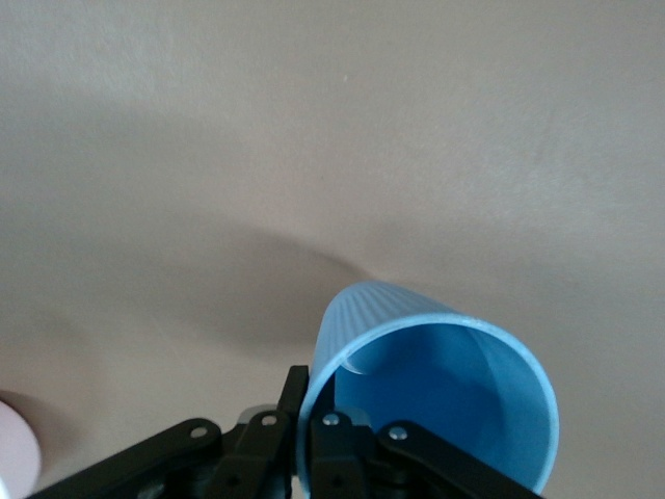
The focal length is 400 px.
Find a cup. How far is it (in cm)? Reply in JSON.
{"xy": [407, 358], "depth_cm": 22.2}
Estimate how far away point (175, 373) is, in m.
0.259
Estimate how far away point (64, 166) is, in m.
0.226
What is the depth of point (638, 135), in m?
0.230
